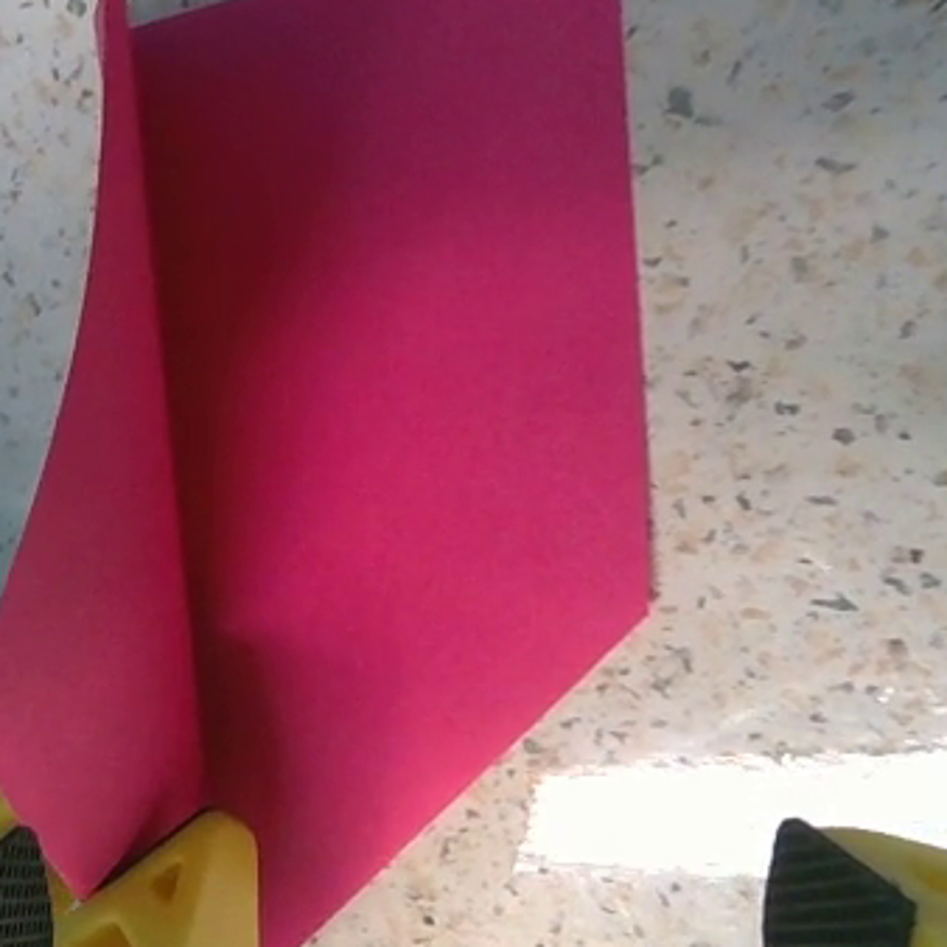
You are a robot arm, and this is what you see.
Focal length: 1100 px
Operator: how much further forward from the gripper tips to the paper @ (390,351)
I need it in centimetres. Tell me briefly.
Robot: 9.4 cm or so.
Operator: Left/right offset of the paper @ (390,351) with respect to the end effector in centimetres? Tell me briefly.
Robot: Just about 0.2 cm left.
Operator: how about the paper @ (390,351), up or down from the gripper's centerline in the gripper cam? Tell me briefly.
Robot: Up, as the camera sees it.
